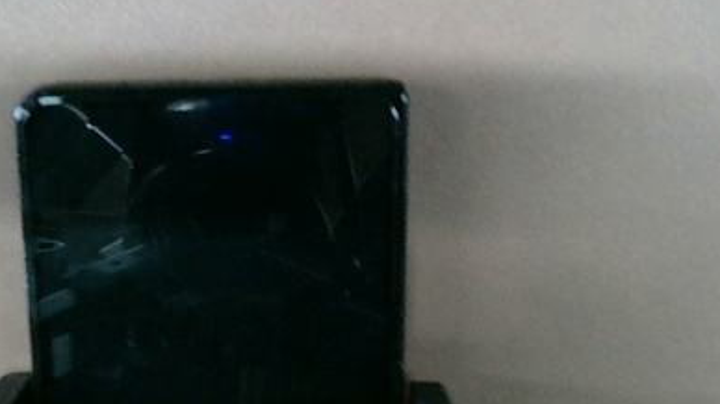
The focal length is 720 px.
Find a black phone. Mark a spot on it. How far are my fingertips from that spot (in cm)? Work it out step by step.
Where the fingertips would meet: pixel (222, 403), depth ≈ 16.4 cm
Black phone: pixel (214, 227), depth ≈ 12.5 cm
Ahead = object depth - fingertip depth = 12.5 - 16.4 = -3.9 cm
Right of the fingertips ≈ 0.1 cm
Down from the fingertips ≈ -4.6 cm
Total distance = sqrt(ahead^2 + right^2 + down^2) = sqrt((-3.9)^2 + 0.1^2 + (-4.6)^2) = 6.0 cm
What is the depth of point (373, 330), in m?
0.125
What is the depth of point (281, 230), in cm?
12.4
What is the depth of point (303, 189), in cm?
12.2
